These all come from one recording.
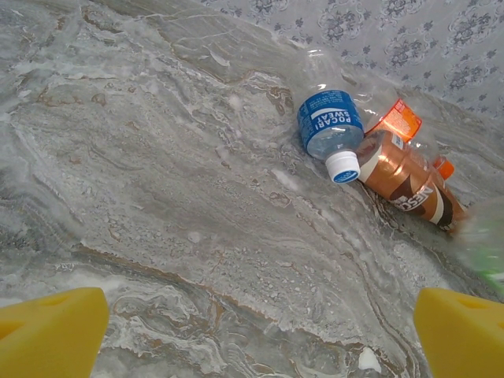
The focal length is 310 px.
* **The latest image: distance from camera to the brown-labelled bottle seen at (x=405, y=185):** 31.0 cm
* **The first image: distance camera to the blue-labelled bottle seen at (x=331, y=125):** 30.4 cm
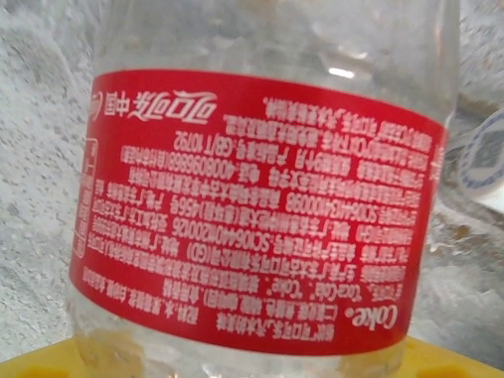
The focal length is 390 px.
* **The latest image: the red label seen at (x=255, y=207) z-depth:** 5.6 cm
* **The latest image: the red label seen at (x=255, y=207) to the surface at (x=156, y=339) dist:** 2.5 cm
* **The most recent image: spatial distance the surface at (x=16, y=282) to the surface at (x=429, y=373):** 12.8 cm
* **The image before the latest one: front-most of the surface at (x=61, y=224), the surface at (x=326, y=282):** the surface at (x=61, y=224)
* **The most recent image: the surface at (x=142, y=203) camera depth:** 5.9 cm
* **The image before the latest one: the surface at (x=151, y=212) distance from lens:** 26.1 cm
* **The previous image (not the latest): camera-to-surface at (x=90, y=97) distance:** 29.7 cm
